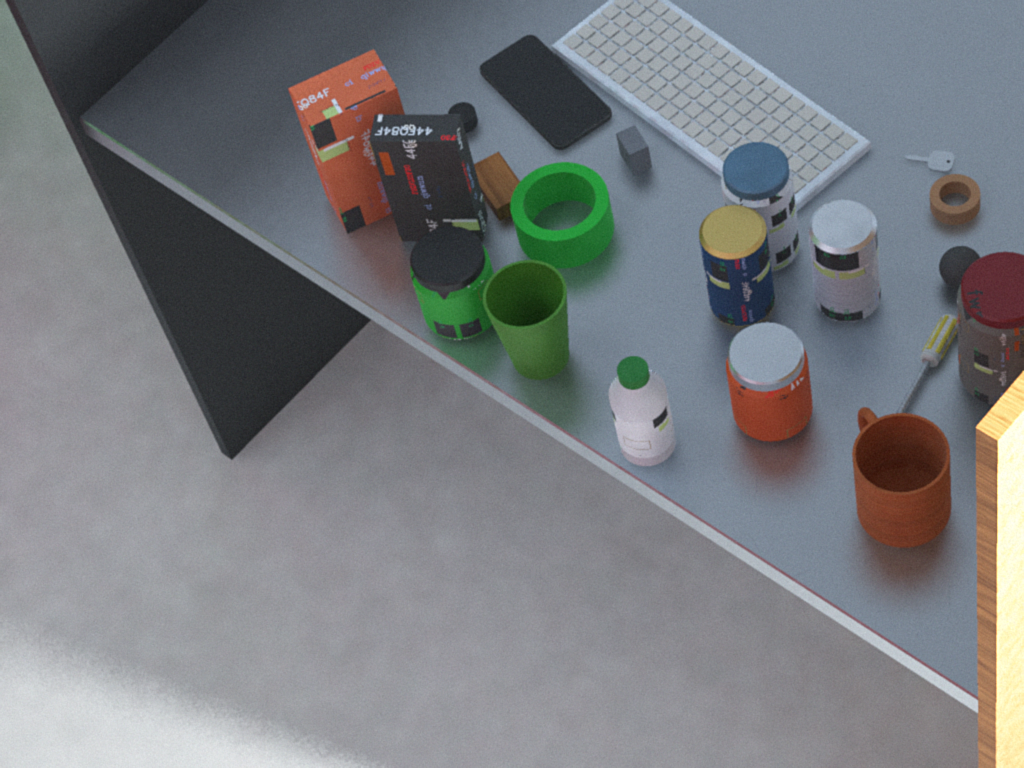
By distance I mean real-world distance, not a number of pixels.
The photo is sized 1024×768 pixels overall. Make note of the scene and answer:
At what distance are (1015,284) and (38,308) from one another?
1726 mm

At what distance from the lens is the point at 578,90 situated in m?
2.68

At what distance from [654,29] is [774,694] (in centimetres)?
86.1

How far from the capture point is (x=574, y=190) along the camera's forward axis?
259.5 centimetres

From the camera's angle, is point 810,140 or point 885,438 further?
point 810,140

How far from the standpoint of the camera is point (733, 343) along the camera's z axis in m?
2.35

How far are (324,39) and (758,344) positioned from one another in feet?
2.38

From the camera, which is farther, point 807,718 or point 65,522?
point 65,522

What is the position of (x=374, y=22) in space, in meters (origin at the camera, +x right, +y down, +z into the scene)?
(-0.156, -0.410, 2.799)

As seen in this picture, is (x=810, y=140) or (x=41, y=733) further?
(x=41, y=733)

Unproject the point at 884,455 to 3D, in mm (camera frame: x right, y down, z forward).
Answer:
(353, 68, 2339)

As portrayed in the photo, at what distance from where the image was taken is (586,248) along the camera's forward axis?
254.4cm

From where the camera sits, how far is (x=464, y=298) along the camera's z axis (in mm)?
2472

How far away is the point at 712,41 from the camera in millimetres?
2681

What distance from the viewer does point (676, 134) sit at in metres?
2.62

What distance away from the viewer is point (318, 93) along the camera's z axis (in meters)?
2.51

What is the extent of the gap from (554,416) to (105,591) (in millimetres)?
1039
